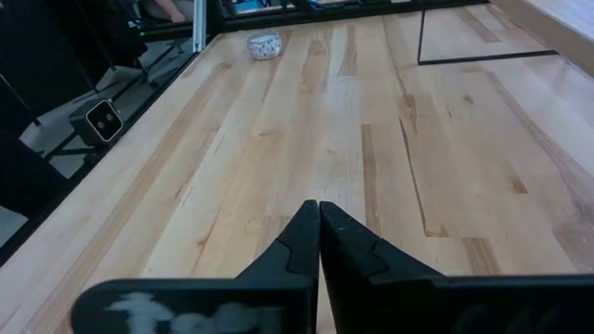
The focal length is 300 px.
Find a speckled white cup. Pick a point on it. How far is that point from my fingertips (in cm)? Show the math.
Where the fingertips would meet: at (324, 217), depth ~ 10.9 cm
Speckled white cup: at (264, 43), depth ~ 52.9 cm
Ahead = object depth - fingertip depth = 52.9 - 10.9 = 42.0 cm
Right of the fingertips ~ -6.3 cm
Down from the fingertips ~ -23.4 cm
Total distance = sqrt(ahead**2 + right**2 + down**2) = sqrt(42.0**2 + (-6.3)**2 + (-23.4)**2) = 48.5 cm
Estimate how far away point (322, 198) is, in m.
0.276
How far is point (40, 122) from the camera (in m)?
2.478
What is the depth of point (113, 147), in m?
0.397
